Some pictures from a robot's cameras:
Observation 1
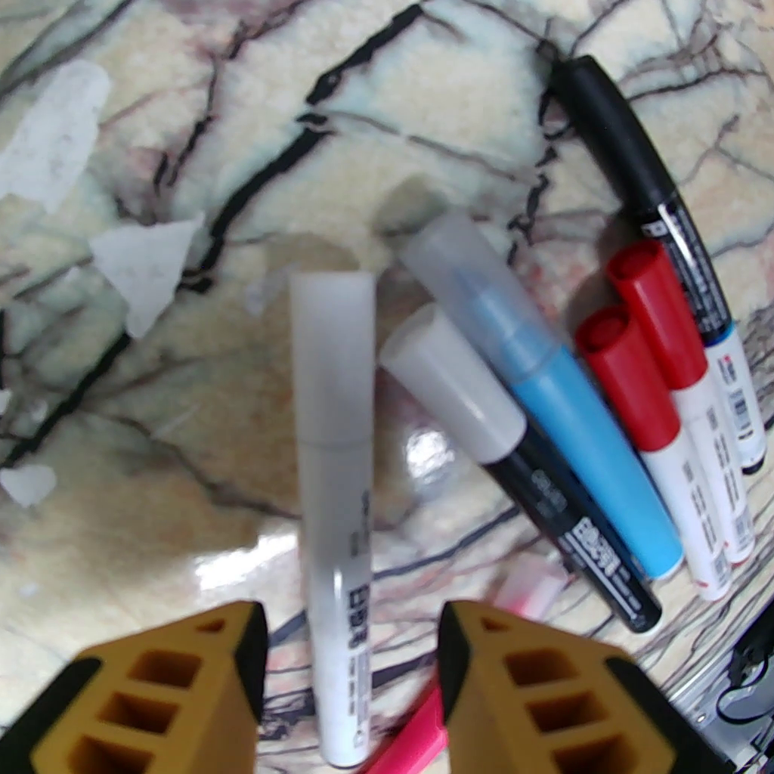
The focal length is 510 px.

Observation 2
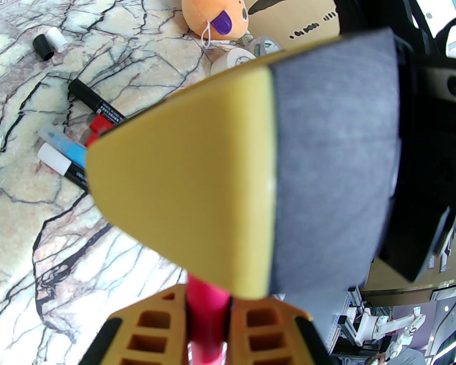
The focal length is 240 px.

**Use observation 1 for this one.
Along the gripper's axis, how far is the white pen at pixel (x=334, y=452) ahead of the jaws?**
0.5 inches

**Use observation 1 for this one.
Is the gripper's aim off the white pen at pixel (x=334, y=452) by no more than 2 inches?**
yep

